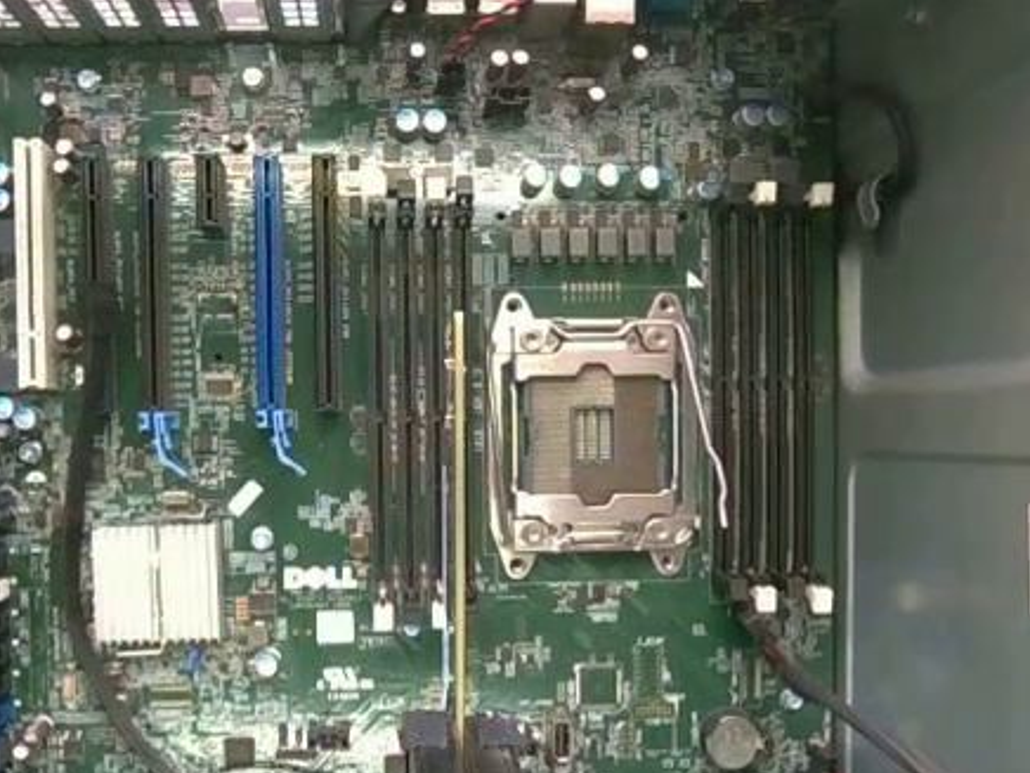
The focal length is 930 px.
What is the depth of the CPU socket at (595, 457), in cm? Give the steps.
Real size: about 8.4 cm
Opposite edges: (595, 320), (595, 551)
Size in pixels = 551 - 320 = 231 px
Distance = focal length * real size / size in pixels = 930 * 8.4 / 231 = 33.8 cm
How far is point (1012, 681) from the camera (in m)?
0.255
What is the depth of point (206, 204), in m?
0.326
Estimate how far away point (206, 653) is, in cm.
33.9
